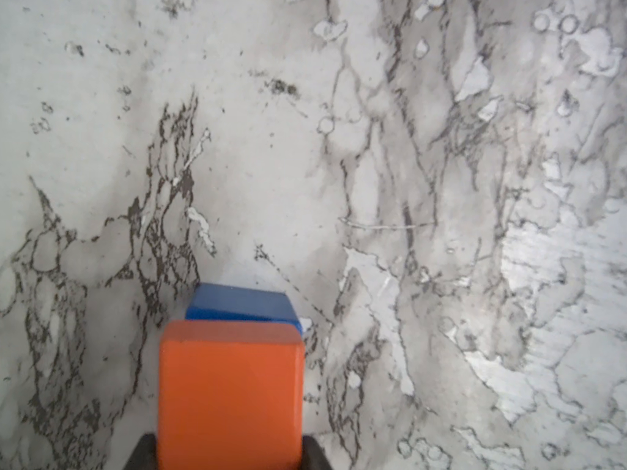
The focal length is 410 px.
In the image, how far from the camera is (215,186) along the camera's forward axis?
4.97 inches

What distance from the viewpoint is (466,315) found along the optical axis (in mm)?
144

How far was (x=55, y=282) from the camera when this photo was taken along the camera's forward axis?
0.392 feet

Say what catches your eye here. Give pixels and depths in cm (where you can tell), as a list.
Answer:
- orange block (227, 406): 8.0 cm
- blue block (237, 302)

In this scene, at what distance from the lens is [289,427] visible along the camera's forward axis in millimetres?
83

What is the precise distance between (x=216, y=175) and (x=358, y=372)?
7.5cm

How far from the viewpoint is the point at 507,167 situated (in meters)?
0.142

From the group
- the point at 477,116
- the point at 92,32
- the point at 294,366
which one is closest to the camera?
the point at 294,366

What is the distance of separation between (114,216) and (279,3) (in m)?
0.081

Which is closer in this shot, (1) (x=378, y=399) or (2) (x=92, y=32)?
(2) (x=92, y=32)

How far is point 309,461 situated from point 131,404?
7.3 cm

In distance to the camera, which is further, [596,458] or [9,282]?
[596,458]

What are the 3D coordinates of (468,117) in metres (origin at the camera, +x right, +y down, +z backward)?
(0.045, -0.034, -0.139)

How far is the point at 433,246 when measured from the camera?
140 mm

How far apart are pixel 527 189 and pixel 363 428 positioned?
0.087m

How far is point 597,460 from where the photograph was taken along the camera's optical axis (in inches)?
6.16

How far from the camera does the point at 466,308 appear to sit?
14.4cm

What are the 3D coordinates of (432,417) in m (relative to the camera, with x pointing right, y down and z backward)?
(0.036, 0.055, -0.146)
